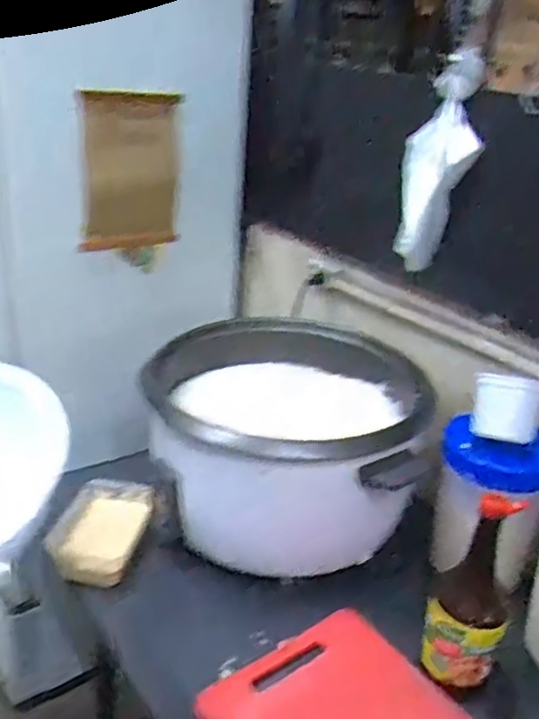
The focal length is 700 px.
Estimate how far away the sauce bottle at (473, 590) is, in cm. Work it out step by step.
Edge pixels: (486, 493), (455, 688)
Physical size ≈ 24.2 cm
Size in the image = √((486 − 455)² + (688 − 493)²) = 197 px
Depth = focal length × physical size / size in the image = 700 × 24.2 / 197 = 86.0 cm
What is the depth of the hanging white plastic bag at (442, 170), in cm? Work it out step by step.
Edge pixels: (483, 60), (394, 252)
Physical size ≈ 35.1 cm
Size in the image = √((483 − 394)² + (252 − 60)²) = 212 px
Depth = focal length × physical size / size in the image = 700 × 35.1 / 212 = 115.9 cm
